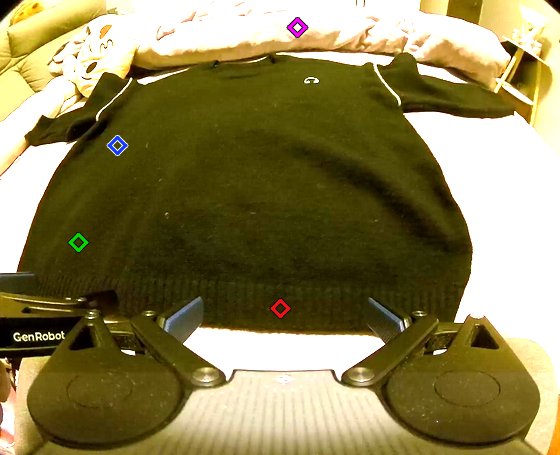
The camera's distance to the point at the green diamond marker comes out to twenty-four centimetres.
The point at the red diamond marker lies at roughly twenty-one centimetres from the camera.
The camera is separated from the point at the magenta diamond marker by fifty-four centimetres.
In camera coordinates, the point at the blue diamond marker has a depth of thirty-four centimetres.
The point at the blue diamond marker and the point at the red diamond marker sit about thirty-seven centimetres from each other.
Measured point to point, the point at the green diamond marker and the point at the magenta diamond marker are seventy-one centimetres apart.
